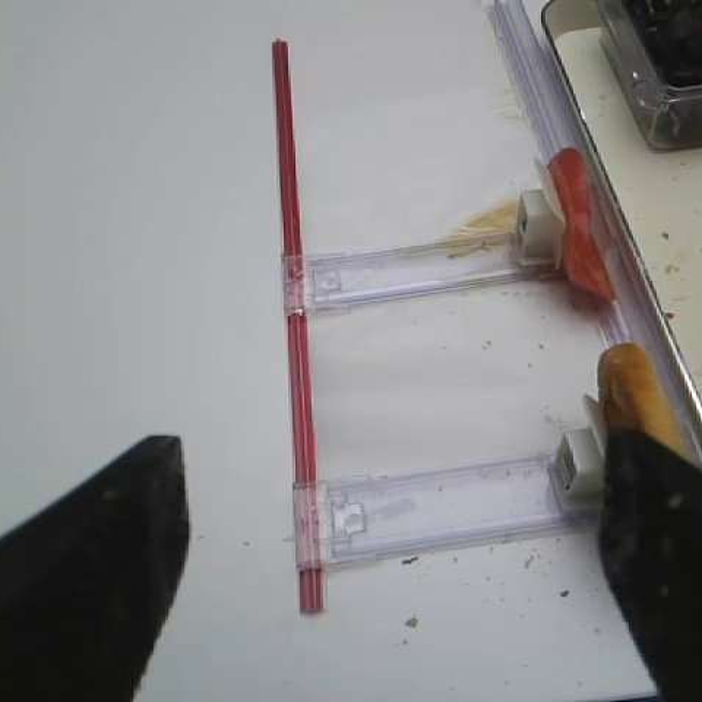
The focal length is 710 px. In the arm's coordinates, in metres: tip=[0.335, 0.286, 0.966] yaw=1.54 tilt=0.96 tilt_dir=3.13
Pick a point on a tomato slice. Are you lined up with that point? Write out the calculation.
Tomato slice: pixel (584, 266)
Where the gripper would land if it went straight down: (407, 667)
Offset right in the image ≈ 0.094 m
Offset up in the image ≈ 0.174 m
Image right, in the arm's axes = (cos(yaw), sin(yaw)) = (cos(1.54), sin(1.54)) = (0.031, 1.000)
Image up, in the arm's axes = (-sin(yaw), cos(yaw)) = (-1.000, 0.031)
Move = offset right × image right + offset up × image up = 0.094 × (0.031, 1.000) + 0.174 × (-1.000, 0.031) = (-0.171, 0.099) m
Target = tip + move = (0.335, 0.286) + (-0.171, 0.099) = (0.164, 0.385) m
Length of the move = √((-0.171)² + 0.099²) = 0.198 m
Lined up (within 0.02 m)? 0.198 ≥ 0.02, so no
